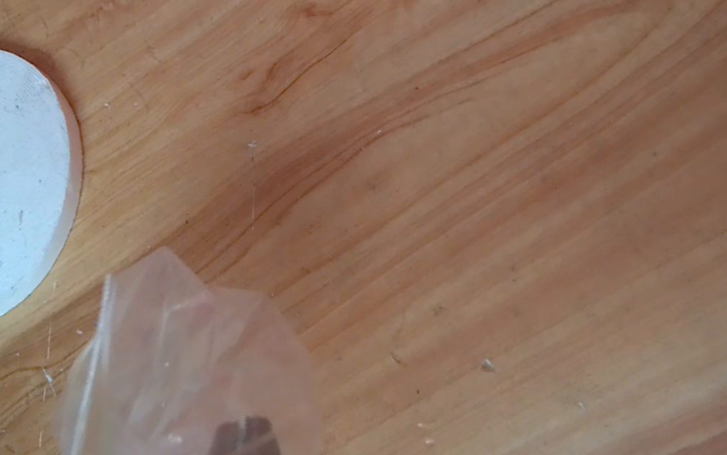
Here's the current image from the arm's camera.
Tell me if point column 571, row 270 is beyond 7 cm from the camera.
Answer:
Yes.
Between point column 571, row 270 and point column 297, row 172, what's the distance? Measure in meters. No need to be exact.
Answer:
About 0.10 m.
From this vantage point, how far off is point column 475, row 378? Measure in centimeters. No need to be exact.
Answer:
About 18 cm.
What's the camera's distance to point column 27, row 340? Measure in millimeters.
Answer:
About 188 mm.
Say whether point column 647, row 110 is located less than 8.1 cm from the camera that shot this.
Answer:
No.
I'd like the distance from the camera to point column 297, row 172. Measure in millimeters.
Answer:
About 190 mm.
